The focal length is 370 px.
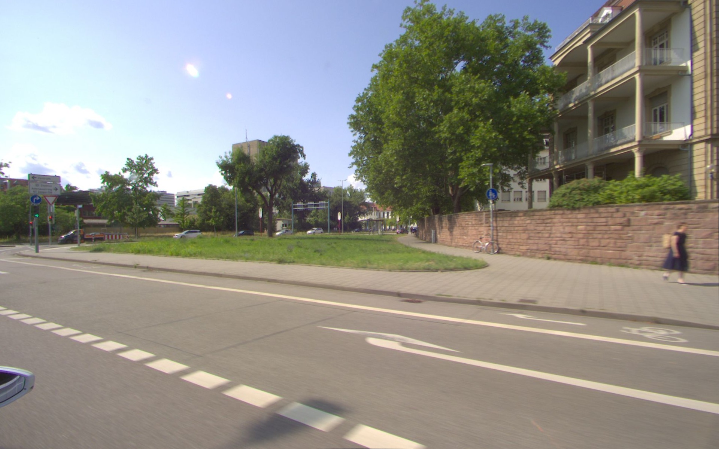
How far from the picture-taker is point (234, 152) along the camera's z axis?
3965 cm

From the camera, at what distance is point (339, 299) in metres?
8.95

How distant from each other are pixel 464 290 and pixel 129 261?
16.0m

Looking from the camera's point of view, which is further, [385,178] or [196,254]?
[385,178]

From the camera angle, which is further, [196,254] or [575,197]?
[196,254]

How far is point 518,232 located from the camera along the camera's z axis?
18079 mm

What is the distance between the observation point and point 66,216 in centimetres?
5848

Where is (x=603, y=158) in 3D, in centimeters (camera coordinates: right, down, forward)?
(1664, -482, 2513)

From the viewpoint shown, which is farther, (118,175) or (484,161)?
(118,175)

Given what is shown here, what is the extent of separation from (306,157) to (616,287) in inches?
1365

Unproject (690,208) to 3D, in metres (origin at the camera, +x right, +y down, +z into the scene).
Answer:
(10.57, -0.71, 11.76)

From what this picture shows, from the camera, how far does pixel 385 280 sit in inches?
435

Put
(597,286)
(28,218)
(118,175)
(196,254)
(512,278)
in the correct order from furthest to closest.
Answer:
(118,175) → (28,218) → (196,254) → (512,278) → (597,286)

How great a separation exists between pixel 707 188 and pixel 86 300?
2905 cm

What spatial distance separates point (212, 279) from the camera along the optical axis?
40.8 feet

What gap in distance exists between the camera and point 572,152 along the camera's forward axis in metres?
34.0

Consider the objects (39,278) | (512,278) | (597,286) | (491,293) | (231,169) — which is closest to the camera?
(491,293)

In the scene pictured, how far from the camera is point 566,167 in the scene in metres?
29.3

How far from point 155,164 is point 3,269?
61.3m

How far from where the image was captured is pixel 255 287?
10.6 metres

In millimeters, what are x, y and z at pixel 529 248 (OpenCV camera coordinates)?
(8012, 791, 17386)

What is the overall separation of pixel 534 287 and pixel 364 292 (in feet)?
14.9

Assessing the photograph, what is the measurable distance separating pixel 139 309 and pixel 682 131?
1156 inches
